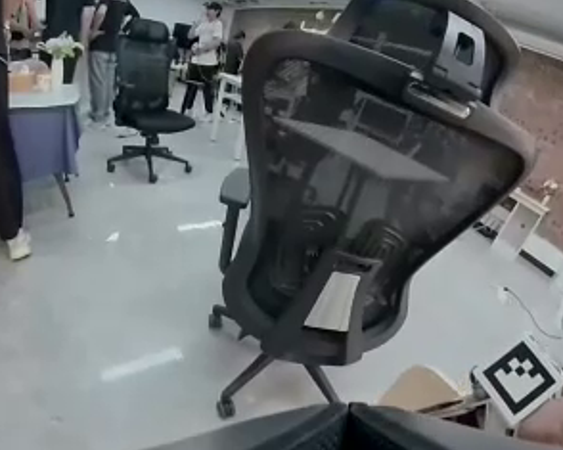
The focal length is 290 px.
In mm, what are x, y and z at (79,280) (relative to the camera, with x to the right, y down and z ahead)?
(-937, 227, 1234)

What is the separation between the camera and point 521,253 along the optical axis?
9.475ft

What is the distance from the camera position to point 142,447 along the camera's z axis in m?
0.707

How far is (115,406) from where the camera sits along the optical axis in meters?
0.798

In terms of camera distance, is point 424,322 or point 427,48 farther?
point 424,322

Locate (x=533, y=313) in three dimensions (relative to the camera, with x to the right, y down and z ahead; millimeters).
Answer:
(2125, 713, 1811)

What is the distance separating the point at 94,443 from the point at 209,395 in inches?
15.71

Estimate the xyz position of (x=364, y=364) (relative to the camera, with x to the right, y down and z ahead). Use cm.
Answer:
(35.3, 61.6, 114.1)

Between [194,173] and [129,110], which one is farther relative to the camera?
[194,173]

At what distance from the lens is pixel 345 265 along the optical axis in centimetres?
54.8

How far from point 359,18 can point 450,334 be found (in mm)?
1650

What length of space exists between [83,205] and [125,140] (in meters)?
1.338

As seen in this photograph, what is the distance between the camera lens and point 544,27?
228.7 centimetres

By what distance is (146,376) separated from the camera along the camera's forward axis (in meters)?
0.921

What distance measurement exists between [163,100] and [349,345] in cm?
247.2

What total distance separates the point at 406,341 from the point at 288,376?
688 millimetres

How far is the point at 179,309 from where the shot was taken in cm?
122.3

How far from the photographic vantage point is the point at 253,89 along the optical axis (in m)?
0.424

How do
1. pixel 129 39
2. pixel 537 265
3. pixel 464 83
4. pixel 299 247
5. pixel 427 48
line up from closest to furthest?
pixel 464 83
pixel 427 48
pixel 299 247
pixel 129 39
pixel 537 265

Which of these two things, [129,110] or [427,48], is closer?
[427,48]

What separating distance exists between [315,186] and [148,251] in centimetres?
126.0

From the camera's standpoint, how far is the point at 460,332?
144.7cm

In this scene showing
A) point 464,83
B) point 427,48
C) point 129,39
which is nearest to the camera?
point 464,83
